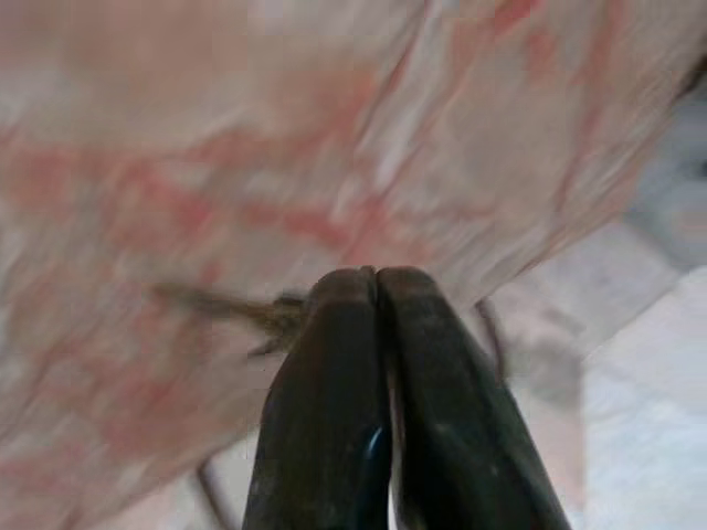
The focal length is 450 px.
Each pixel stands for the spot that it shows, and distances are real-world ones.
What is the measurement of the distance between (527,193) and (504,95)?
14.9cm

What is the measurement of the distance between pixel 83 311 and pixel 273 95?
17.0 cm

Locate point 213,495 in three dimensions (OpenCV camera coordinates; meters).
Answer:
(-0.173, 0.309, 0.584)

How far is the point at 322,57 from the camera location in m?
0.228

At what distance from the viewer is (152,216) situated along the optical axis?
244mm

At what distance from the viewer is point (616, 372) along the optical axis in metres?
0.767

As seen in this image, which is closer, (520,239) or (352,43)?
(352,43)

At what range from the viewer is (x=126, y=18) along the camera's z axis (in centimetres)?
17.4

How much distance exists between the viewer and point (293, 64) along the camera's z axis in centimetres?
22.3

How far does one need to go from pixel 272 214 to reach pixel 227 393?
20.6 cm

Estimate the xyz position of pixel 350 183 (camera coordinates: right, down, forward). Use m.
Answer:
(0.003, -0.053, 0.303)

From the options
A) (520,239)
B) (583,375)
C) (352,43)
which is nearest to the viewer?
(352,43)

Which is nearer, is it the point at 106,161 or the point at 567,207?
the point at 106,161

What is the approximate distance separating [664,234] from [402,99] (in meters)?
0.869

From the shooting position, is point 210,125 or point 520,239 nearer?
point 210,125

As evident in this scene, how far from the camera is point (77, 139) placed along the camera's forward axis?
198mm

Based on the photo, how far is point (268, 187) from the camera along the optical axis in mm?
270

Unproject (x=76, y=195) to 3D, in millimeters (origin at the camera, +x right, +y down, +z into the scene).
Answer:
(-130, -32, 215)

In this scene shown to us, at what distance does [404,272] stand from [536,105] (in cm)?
32.3

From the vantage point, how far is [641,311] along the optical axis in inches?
32.02

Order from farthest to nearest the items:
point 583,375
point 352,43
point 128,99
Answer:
point 583,375, point 352,43, point 128,99

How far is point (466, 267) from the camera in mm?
486

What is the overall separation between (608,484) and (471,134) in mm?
634
